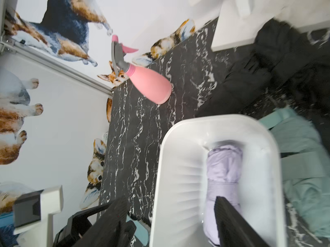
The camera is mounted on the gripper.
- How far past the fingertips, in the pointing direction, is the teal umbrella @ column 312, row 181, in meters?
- 0.066 m along the approach axis.
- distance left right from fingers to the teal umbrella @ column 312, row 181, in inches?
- My estimate is 7.0 in right.
